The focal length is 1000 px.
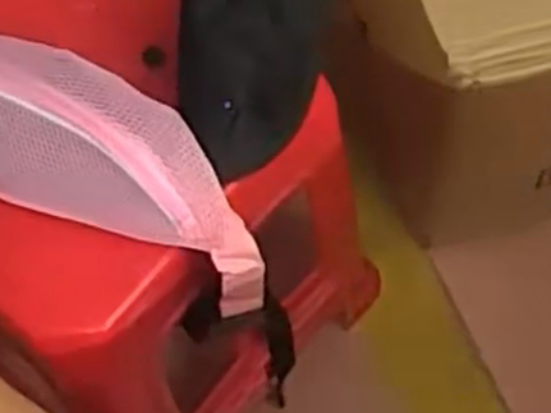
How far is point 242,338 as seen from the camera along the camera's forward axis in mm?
959

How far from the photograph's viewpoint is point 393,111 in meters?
1.164

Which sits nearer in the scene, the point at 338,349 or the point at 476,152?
the point at 476,152

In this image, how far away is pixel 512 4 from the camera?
2.787 ft

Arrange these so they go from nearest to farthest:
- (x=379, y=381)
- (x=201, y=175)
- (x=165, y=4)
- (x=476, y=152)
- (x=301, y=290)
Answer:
(x=201, y=175) < (x=165, y=4) < (x=301, y=290) < (x=476, y=152) < (x=379, y=381)

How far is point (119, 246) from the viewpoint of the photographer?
68.9 centimetres

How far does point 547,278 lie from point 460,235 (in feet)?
0.374

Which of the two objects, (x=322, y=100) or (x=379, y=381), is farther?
(x=379, y=381)

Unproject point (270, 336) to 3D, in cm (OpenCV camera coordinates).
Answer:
(-0.5, 12.5, 95.8)

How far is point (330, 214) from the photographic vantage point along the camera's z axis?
107.6cm

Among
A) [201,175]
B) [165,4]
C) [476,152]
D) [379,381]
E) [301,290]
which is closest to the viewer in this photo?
[201,175]

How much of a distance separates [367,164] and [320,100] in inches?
16.76

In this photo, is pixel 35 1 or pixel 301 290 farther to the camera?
pixel 301 290

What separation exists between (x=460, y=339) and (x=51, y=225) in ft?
2.274

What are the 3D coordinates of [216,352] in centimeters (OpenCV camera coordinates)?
(-5.7, 14.1, 96.1)

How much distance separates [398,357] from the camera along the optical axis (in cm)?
127.5

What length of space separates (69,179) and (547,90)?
0.602 m

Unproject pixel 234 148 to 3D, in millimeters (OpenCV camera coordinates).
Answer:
(-29, -40, 704)

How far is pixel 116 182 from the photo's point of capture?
65.5 centimetres

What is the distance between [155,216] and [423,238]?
2.035 ft

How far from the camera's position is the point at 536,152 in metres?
1.133

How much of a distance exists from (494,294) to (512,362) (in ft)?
0.293

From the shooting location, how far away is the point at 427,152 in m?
1.174
